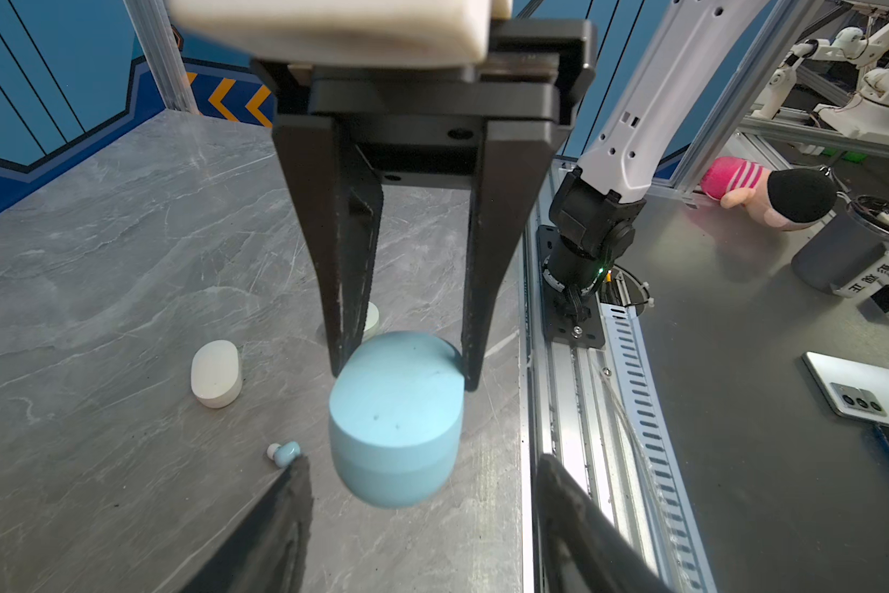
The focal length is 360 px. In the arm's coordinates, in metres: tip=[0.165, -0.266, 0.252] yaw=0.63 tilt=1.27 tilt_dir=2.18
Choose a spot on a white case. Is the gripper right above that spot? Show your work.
White case: pixel (216, 373)
Going straight down, the gripper lands at: (421, 477)
Error right in the picture ≈ -0.174 m
Error up in the picture ≈ 0.149 m
Picture right, in the arm's axes = (cos(yaw), sin(yaw)) = (cos(0.63), sin(0.63)) = (0.808, 0.589)
Picture up, in the arm's axes = (-sin(yaw), cos(yaw)) = (-0.589, 0.808)
Move = error right × picture right + error up × picture up = -0.174 × (0.808, 0.589) + 0.149 × (-0.589, 0.808) = (-0.228, 0.018) m
Target = tip + move = (0.165, -0.266) + (-0.228, 0.018) = (-0.063, -0.248) m
Length of the move = √((-0.228)² + 0.018²) = 0.229 m
Lined up (within 0.02 m)? 0.229 ≥ 0.02, so no
